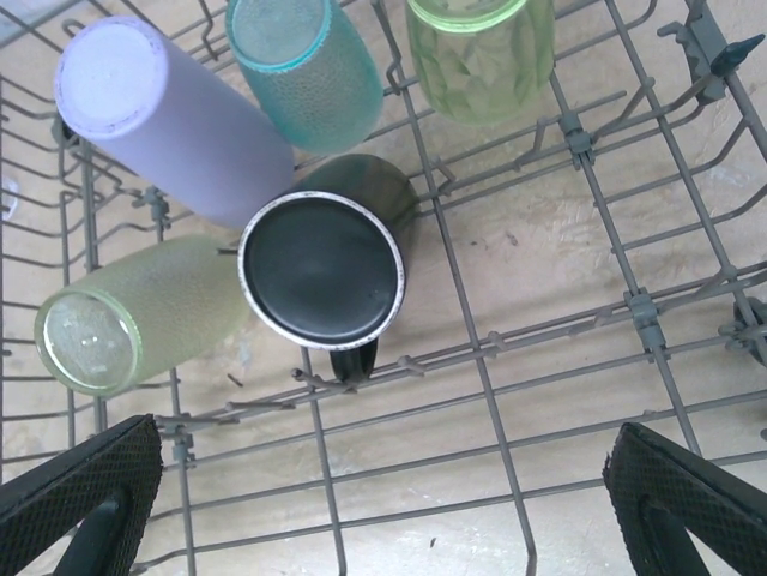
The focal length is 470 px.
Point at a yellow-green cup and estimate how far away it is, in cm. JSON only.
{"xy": [120, 318], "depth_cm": 23.0}
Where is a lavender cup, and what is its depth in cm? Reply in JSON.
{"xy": [168, 114], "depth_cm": 22.3}
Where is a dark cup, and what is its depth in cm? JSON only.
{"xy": [321, 270], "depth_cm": 22.0}
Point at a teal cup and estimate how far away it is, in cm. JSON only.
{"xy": [306, 66], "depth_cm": 23.3}
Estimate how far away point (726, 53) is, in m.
0.18
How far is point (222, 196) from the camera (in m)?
0.29
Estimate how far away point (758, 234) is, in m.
0.26
